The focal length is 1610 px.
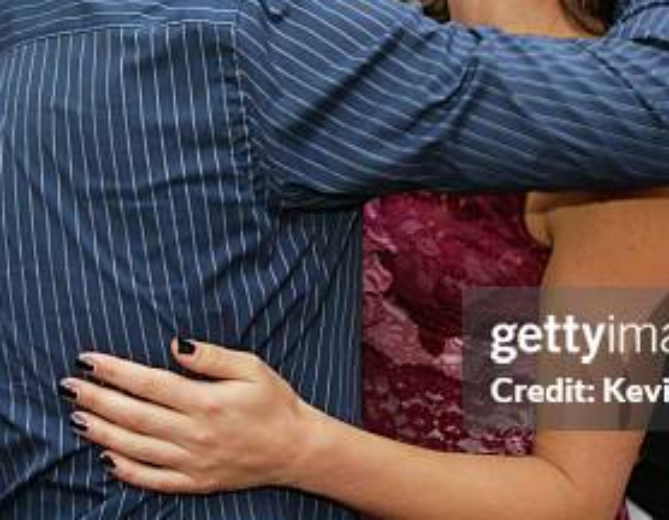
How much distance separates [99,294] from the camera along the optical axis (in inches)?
58.6

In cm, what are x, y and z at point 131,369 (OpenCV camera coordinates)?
(-19, 10, 149)

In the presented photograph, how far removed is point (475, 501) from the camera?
5.59ft

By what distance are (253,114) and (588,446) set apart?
58 centimetres

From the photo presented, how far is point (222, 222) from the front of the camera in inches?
57.9

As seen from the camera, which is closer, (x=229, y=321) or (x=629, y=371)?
(x=229, y=321)

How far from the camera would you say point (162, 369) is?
152cm

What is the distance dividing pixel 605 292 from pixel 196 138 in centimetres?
55

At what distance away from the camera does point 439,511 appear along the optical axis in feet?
5.53

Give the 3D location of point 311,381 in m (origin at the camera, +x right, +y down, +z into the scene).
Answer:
(-0.02, 0.12, 1.63)

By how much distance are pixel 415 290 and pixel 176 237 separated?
491mm

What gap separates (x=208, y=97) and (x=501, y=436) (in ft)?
2.05

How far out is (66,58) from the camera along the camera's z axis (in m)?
1.49

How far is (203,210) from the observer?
1466mm

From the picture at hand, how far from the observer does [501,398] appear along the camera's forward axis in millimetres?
1877

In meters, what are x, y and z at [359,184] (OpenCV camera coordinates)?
(0.02, -0.07, 1.48)

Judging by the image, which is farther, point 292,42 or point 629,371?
point 629,371

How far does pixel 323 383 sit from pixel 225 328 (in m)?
0.16

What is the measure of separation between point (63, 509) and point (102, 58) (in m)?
0.42

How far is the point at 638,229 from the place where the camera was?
1.77 meters
